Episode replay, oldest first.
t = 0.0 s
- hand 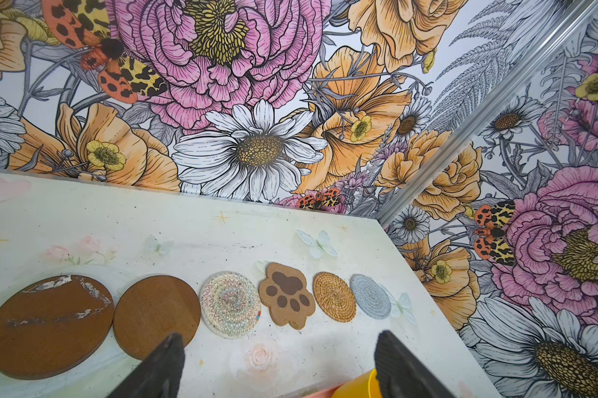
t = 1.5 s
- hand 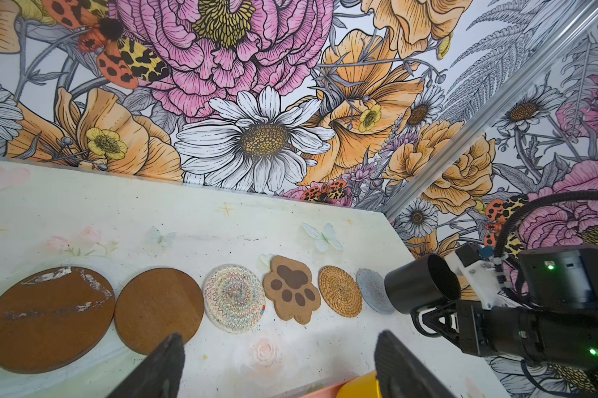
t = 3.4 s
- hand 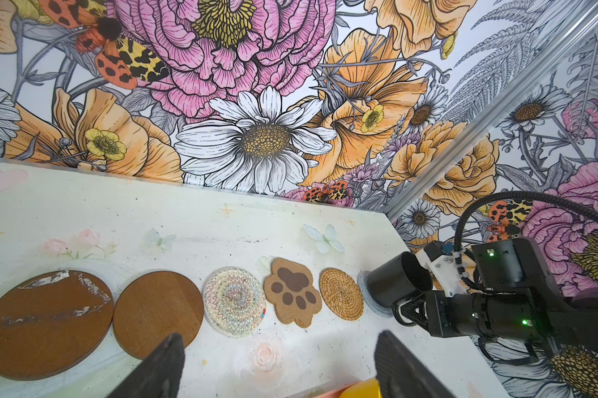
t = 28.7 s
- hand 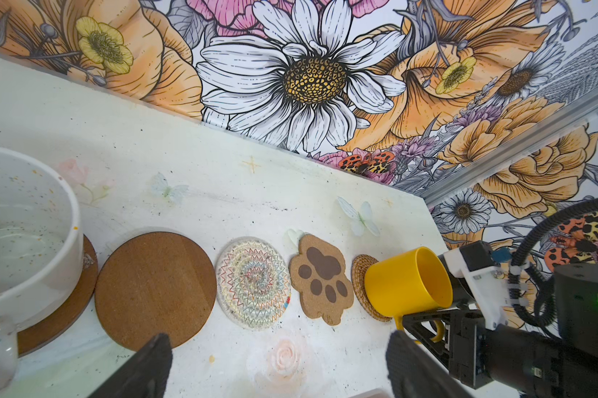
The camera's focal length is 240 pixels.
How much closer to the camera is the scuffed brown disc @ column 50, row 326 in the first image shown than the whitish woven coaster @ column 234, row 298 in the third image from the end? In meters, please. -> 0.113 meters
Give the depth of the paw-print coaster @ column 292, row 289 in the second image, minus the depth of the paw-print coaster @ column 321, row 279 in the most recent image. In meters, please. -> 0.088 meters
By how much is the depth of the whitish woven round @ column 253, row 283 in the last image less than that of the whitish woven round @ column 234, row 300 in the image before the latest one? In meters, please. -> 0.084 meters
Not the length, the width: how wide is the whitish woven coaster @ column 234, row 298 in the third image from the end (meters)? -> 0.098 meters
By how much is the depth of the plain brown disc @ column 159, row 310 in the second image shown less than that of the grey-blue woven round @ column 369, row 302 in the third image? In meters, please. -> 0.199 meters
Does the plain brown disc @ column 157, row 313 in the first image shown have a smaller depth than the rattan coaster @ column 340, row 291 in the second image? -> yes
